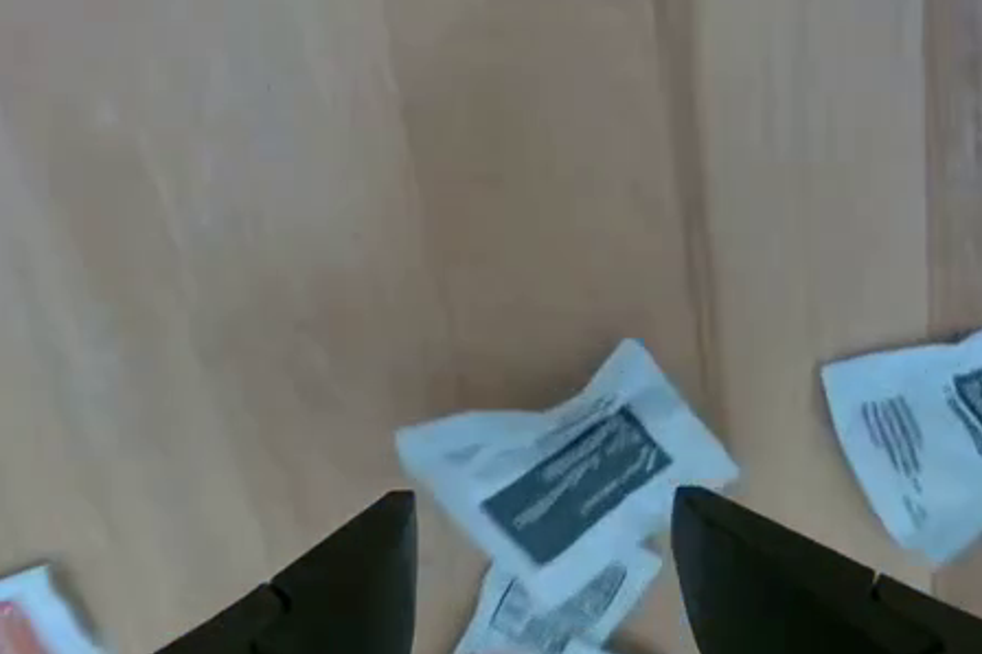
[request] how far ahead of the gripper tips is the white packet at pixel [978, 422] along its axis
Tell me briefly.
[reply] 1.2 inches from the fingertips.
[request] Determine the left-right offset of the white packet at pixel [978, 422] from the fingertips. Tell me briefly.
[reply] Around 3.5 inches right.
